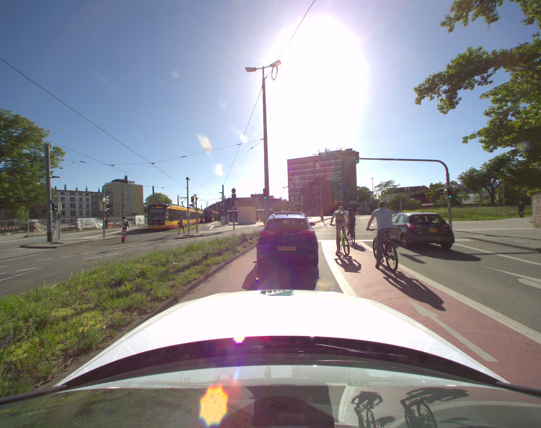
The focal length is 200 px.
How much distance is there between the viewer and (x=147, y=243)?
13050 mm

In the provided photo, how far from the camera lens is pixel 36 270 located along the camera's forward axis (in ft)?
21.6

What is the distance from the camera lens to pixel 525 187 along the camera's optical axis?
12.9m

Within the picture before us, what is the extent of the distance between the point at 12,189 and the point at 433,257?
5315 centimetres

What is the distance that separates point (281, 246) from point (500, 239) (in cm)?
1121

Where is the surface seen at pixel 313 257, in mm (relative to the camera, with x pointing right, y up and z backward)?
(1044, -1171, -5422)

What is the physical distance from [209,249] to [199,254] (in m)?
0.57

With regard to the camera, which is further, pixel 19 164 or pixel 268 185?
pixel 19 164

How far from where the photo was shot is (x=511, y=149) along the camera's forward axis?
12.0 meters

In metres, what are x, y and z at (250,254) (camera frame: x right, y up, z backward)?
(-0.90, -1.54, -7.59)

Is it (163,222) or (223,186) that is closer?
(163,222)

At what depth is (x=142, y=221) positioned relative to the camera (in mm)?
53063

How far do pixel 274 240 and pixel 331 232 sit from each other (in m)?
10.9

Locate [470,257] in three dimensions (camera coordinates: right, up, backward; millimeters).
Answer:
(6380, -1439, -6595)

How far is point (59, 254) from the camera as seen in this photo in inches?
383

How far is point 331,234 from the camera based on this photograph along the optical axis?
14173 millimetres

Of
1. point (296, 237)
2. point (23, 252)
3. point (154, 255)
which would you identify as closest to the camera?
point (296, 237)

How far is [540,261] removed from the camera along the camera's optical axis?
5997 millimetres

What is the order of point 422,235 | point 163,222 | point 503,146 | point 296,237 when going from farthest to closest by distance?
point 163,222
point 503,146
point 422,235
point 296,237

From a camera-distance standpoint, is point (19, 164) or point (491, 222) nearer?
point (491, 222)

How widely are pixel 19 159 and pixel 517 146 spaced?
59.9 meters

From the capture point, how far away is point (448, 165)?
1518cm

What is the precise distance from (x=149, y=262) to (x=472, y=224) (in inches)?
940
